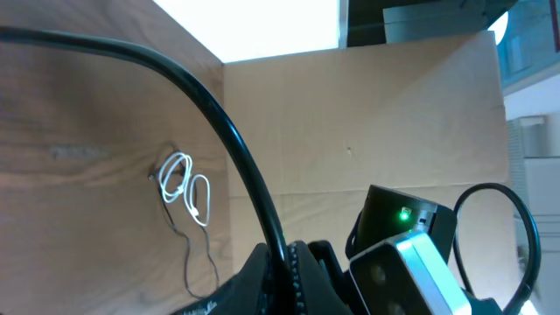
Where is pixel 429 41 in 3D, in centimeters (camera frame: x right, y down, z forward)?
(41.3, -32.8, 79.4)

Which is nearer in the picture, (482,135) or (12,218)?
(12,218)

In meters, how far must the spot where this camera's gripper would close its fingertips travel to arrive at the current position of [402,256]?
0.063

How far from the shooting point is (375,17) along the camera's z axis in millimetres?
2500

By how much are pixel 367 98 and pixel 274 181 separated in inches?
14.14

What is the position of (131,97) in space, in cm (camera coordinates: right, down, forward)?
(-25.6, -10.2, 47.9)

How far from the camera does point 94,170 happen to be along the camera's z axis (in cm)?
39.6

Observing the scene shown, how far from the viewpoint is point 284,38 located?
768mm

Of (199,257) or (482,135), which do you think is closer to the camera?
(199,257)

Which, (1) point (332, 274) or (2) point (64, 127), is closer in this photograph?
(1) point (332, 274)

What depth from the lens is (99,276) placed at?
39.1 centimetres

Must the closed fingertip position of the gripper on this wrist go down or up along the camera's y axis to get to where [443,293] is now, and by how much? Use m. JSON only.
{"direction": "down", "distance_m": 0.022}

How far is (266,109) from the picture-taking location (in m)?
0.847

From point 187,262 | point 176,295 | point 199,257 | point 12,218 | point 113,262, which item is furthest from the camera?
point 199,257

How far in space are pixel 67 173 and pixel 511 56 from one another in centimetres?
254.9

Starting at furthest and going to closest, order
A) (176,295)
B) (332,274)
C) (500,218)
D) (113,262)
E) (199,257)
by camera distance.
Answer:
(500,218) > (199,257) > (176,295) > (113,262) > (332,274)

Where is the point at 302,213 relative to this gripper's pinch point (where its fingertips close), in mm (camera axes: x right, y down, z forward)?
(58, 127, 724)

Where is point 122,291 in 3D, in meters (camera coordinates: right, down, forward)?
(-0.245, 0.204, 0.430)

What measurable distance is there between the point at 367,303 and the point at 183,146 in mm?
563

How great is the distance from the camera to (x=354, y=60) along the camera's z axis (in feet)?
2.691

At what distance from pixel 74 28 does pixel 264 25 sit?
0.421m

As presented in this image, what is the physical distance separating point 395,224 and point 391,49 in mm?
727

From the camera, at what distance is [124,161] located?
454mm

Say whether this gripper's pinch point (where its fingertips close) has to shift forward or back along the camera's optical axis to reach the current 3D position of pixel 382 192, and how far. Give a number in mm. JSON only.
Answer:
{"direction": "forward", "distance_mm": 133}

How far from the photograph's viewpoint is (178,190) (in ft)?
1.949

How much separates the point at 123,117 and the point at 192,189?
24.2 cm

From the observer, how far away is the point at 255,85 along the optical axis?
85.6 cm
